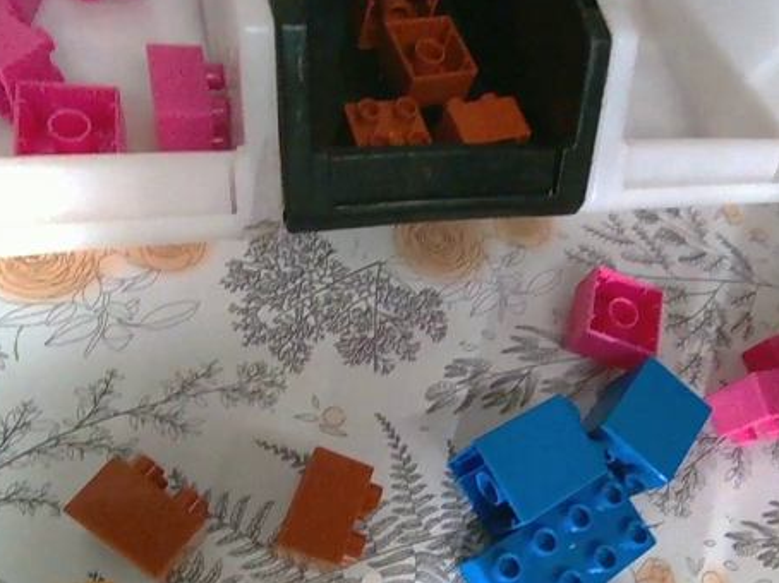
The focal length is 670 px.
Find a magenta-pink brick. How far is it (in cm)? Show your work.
Pixel: (616, 312)
Edge pixels: (571, 306), (659, 329)
Apparent size = √((659 − 571)² + (329 − 306)²) = 91 px
True size ≈ 3.6 cm
Depth = focal length × true size / apparent size = 670 × 3.6 / 91 = 26.5 cm
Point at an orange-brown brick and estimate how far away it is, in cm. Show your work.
Pixel: (124, 506)
Edge pixels: (95, 476), (188, 545)
Apparent size = √((188 − 95)² + (545 − 476)²) = 116 px
True size ≈ 3.2 cm
Depth = focal length × true size / apparent size = 670 × 3.2 / 116 = 18.5 cm
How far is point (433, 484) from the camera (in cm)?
24.2
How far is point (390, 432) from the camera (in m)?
0.24
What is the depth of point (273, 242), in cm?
25.8
